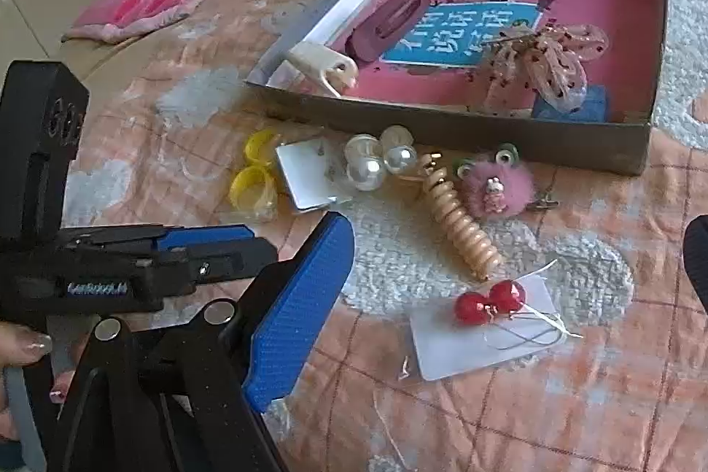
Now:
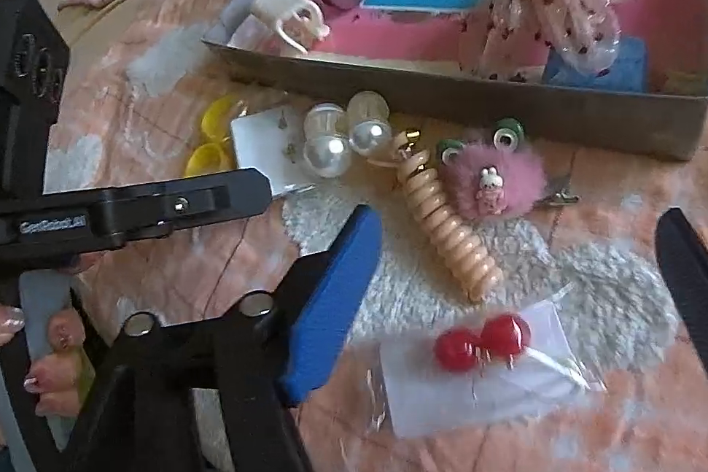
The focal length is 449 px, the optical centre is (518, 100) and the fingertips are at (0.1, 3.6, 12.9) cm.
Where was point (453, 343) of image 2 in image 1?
[468, 302]
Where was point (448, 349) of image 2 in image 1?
[465, 307]
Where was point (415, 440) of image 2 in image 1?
[437, 385]
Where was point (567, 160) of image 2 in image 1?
[550, 175]
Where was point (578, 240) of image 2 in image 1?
[558, 233]
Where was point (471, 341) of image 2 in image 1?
[482, 301]
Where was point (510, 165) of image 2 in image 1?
[508, 176]
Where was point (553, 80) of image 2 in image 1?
[539, 116]
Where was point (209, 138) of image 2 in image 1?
[253, 162]
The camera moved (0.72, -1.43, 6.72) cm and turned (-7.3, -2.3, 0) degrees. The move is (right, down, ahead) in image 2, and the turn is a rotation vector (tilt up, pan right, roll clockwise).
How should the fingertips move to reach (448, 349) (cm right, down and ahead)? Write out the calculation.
In image 1: (465, 307)
Lens distortion: too large to triangulate
Estimated depth ≈ 13.5 cm
Right of the camera ≈ -2.4 cm
Down from the camera ≈ 8.5 cm
Offset = (right, down, depth) - fingertips = (-2.4, 8.5, 13.5) - (0.1, 3.6, 12.9) = (-2.5, 4.9, 0.6) cm
Between the fingers? no
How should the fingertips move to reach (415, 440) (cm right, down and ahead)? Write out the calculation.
In image 1: (437, 385)
Lens distortion: too large to triangulate
Estimated depth ≈ 12.7 cm
Right of the camera ≈ -3.8 cm
Down from the camera ≈ 12.6 cm
Offset = (right, down, depth) - fingertips = (-3.8, 12.6, 12.7) - (0.1, 3.6, 12.9) = (-3.9, 9.0, -0.2) cm
Between the fingers? no
